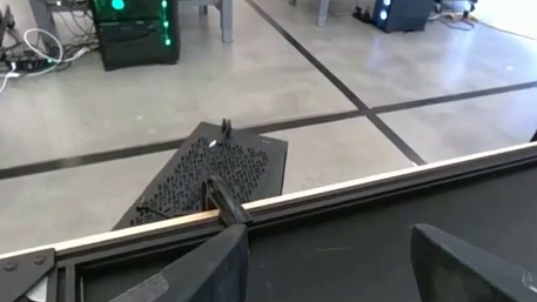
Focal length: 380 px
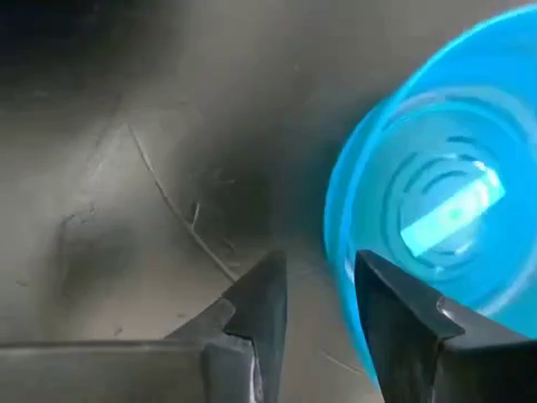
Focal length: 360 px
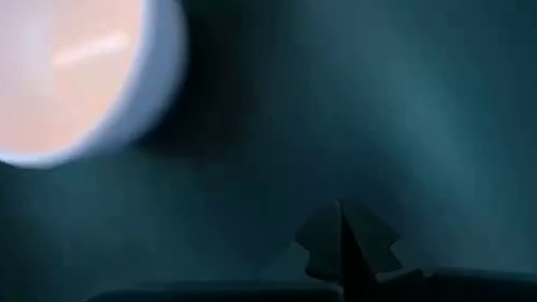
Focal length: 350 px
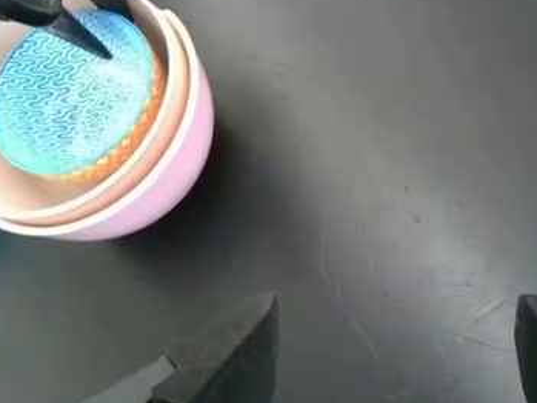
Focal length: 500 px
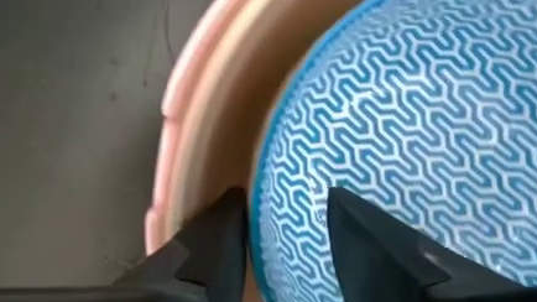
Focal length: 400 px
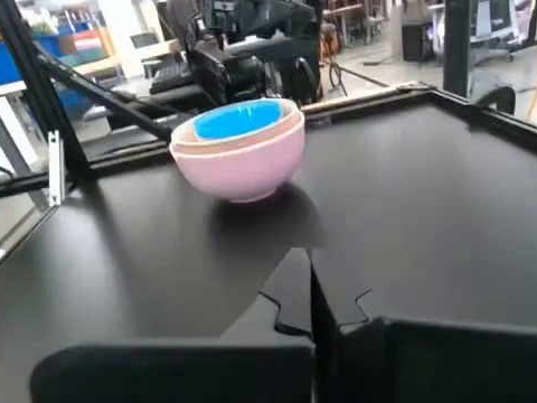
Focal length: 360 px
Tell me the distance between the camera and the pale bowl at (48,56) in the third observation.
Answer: The pale bowl at (48,56) in the third observation has a depth from the camera of 0.30 meters.
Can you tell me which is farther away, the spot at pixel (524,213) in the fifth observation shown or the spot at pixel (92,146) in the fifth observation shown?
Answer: Between the spot at pixel (524,213) in the fifth observation shown and the spot at pixel (92,146) in the fifth observation shown, the one lying at greater depth is the spot at pixel (92,146) in the fifth observation shown.
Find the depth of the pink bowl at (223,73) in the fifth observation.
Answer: The pink bowl at (223,73) in the fifth observation lies at roughly 0.09 meters from the camera.
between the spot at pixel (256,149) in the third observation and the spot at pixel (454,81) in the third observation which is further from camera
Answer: Of the spot at pixel (256,149) in the third observation and the spot at pixel (454,81) in the third observation, the camera is farther from the spot at pixel (256,149) in the third observation.
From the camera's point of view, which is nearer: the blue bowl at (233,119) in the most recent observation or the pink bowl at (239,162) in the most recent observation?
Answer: Of the blue bowl at (233,119) in the most recent observation and the pink bowl at (239,162) in the most recent observation, nearest the camera position is the pink bowl.
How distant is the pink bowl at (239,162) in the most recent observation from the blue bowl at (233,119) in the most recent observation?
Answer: The direct distance between the blue bowl at (233,119) in the most recent observation and the pink bowl at (239,162) in the most recent observation works out to 0.15 meters.
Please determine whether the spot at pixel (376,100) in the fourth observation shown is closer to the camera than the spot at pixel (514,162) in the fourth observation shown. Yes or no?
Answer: no
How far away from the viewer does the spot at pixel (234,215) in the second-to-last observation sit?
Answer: The spot at pixel (234,215) in the second-to-last observation has a depth from the camera of 0.09 meters.
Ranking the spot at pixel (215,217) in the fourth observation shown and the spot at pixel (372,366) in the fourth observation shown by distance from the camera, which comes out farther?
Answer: Measured from the camera, the farther of the spot at pixel (215,217) in the fourth observation shown and the spot at pixel (372,366) in the fourth observation shown is the spot at pixel (215,217) in the fourth observation shown.
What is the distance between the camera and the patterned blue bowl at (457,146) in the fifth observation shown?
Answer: The patterned blue bowl at (457,146) in the fifth observation shown has a depth from the camera of 0.11 meters.
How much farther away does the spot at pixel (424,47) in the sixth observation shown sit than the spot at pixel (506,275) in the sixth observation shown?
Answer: The depth gap between the spot at pixel (506,275) in the sixth observation shown and the farther spot at pixel (424,47) in the sixth observation shown is 3.29 meters.
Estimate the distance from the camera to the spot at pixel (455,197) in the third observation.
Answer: The picture puts the spot at pixel (455,197) in the third observation at a depth of 0.23 meters.
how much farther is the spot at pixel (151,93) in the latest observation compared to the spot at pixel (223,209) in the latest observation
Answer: Relative to the camera, the spot at pixel (151,93) in the latest observation is deeper than the spot at pixel (223,209) in the latest observation by 0.60 meters.
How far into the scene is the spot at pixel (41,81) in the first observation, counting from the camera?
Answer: The distance between the lens and the spot at pixel (41,81) in the first observation is 2.44 meters.
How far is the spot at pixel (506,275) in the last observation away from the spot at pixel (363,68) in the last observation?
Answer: The actual distance between the spot at pixel (506,275) in the last observation and the spot at pixel (363,68) in the last observation is close to 3.91 meters.
